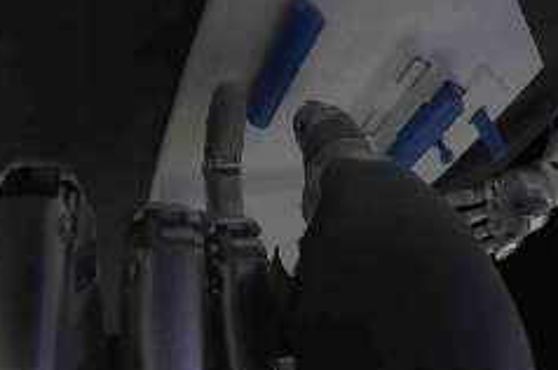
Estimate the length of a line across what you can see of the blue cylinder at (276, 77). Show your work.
Physical span: about 5.2 cm
Opposite edges: (253, 124), (313, 5)
Span in the image = sqrt((313 - 253)^2 + (124 - 5)^2) = 133 px
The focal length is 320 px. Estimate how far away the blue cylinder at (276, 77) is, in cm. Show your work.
Distance = focal length * physical span / span in the image = 320 * 5.2 / 133 = 12.5 cm
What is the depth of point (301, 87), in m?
0.161
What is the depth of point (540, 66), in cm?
29.7
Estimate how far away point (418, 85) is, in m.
0.188
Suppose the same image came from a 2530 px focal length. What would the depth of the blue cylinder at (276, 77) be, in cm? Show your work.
Distance = focal length * physical span / span in the image = 2530 * 5.2 / 133 = 98.9 cm
